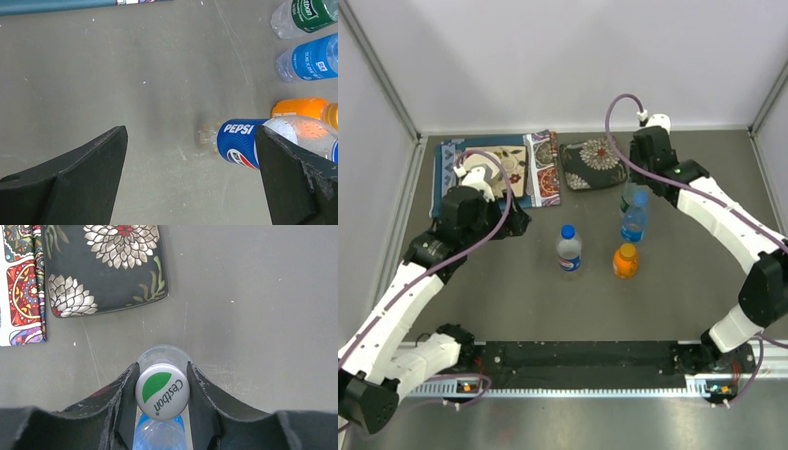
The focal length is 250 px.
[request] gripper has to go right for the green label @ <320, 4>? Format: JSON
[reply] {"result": true}
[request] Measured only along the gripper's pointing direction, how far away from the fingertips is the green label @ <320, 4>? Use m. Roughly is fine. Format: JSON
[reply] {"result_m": 0.25}
